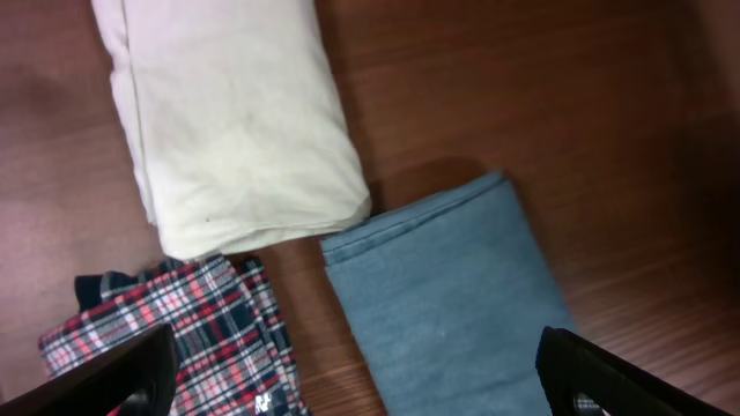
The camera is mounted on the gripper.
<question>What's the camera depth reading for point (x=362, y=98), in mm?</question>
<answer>355</answer>
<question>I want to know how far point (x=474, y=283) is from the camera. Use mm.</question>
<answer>305</answer>
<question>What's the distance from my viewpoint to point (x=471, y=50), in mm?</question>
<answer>366</answer>
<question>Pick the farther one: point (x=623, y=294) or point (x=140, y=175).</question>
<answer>point (x=623, y=294)</answer>
